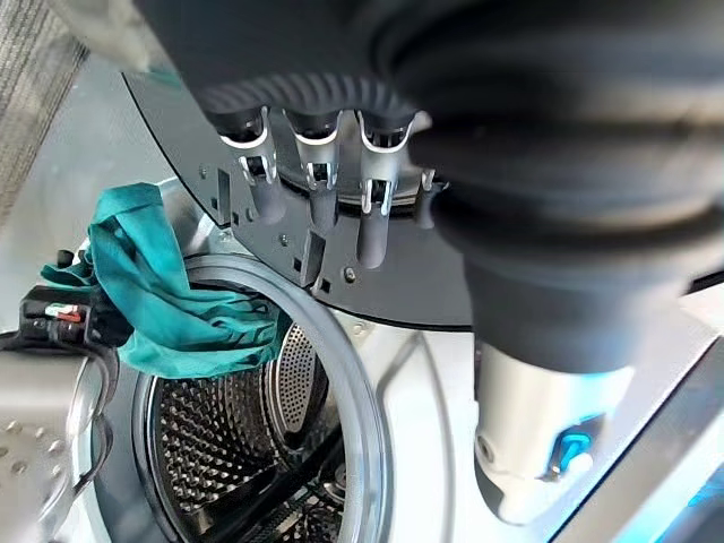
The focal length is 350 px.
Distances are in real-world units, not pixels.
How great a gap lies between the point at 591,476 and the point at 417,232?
172 mm

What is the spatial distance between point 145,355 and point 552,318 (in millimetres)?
383

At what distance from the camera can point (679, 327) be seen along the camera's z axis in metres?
0.194

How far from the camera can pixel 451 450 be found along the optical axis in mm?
237

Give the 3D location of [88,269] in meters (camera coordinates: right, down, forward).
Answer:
(-0.242, -0.019, 0.304)

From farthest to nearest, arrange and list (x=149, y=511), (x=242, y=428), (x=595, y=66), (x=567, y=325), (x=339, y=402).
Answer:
(x=242, y=428) → (x=149, y=511) → (x=339, y=402) → (x=567, y=325) → (x=595, y=66)

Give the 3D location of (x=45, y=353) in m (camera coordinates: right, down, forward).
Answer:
(-0.234, 0.045, 0.255)

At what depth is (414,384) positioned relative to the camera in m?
0.253

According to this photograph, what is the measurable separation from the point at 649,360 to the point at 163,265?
372mm

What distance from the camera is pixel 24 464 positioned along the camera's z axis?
0.209m

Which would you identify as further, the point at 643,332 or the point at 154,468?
the point at 154,468

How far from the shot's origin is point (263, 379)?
2.697 feet

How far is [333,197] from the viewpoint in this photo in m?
0.172

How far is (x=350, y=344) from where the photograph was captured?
27.5 centimetres

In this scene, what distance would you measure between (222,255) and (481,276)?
0.309 m

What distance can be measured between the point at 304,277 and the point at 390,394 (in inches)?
4.15

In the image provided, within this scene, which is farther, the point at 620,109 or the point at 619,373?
the point at 619,373

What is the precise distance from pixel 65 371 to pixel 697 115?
33.2 centimetres

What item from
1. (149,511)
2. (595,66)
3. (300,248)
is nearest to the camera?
(595,66)

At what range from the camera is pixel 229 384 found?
0.726m

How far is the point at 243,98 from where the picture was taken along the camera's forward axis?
77 millimetres

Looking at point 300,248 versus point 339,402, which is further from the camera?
point 339,402

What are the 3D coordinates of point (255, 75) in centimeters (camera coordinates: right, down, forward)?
(-2.2, -4.2, 6.9)
